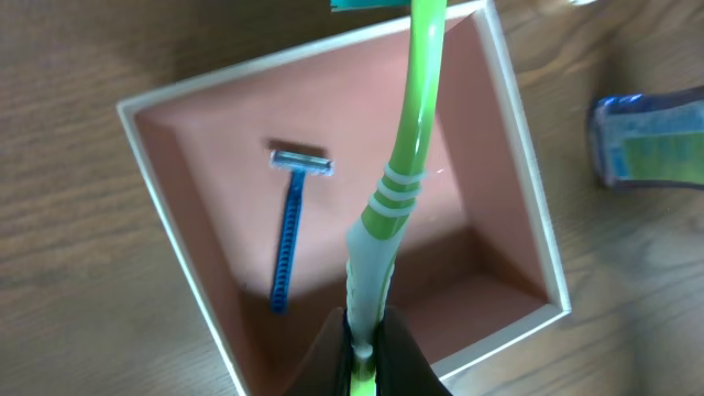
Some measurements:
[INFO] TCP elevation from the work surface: 0.176m
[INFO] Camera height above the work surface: 0.266m
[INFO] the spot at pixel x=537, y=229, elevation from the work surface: 0.083m
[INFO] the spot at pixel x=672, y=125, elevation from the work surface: 0.068m
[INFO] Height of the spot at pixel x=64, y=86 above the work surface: 0.000m
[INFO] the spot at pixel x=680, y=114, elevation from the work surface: 0.072m
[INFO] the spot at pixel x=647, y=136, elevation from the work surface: 0.050m
